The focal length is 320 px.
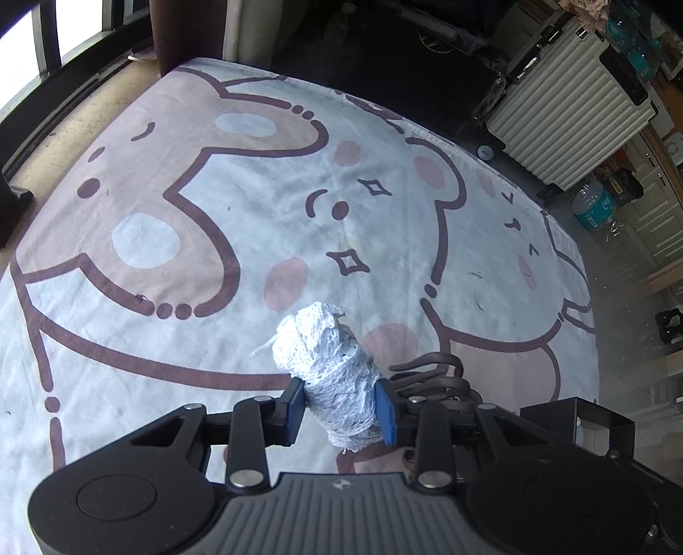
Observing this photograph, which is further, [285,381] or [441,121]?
[441,121]

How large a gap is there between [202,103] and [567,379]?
0.55 meters

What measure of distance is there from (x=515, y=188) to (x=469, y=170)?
0.09m

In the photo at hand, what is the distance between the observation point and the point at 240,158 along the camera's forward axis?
10.45 inches

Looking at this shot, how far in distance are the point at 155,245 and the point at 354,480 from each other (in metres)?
0.23

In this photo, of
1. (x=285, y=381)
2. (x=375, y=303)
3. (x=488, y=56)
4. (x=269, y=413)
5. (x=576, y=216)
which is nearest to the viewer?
(x=269, y=413)

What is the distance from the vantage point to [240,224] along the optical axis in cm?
24.2

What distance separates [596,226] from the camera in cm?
85.9

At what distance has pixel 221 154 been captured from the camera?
261mm

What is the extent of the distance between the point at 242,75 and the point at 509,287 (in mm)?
421

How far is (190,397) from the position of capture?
0.19 meters

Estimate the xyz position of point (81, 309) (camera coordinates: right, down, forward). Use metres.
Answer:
(-0.190, -0.002, 0.178)

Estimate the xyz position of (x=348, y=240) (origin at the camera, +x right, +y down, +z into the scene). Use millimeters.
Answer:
(7, -61, 270)

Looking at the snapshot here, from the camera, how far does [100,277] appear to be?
19.0 cm

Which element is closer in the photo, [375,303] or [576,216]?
[375,303]

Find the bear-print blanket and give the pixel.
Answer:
(170,127)

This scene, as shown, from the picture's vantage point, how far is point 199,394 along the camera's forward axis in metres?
0.19

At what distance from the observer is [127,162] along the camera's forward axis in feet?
0.75
